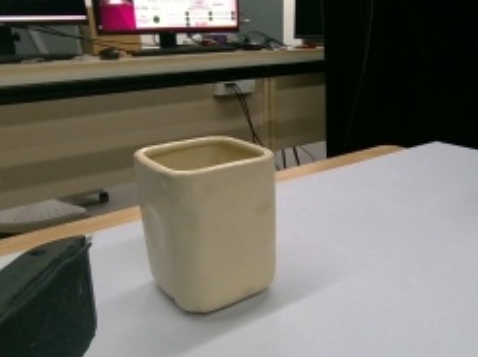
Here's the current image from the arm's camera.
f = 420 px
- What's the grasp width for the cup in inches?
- Something like 3.8 inches.
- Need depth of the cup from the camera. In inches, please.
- Estimated at 10.0 inches.
